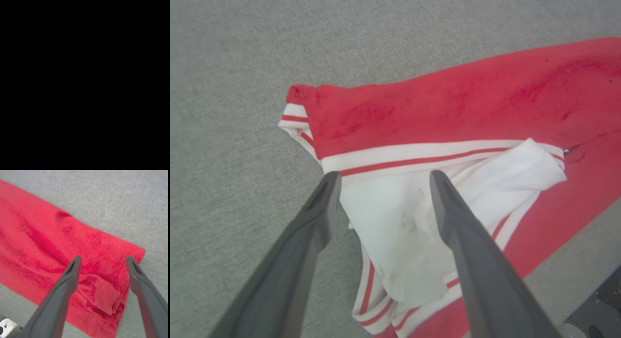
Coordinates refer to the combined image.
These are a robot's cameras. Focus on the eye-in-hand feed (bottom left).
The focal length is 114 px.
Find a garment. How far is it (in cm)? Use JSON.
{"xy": [22, 239], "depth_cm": 16.6}
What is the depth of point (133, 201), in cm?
16.0
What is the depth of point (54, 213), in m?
0.162
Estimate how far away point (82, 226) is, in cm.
15.9
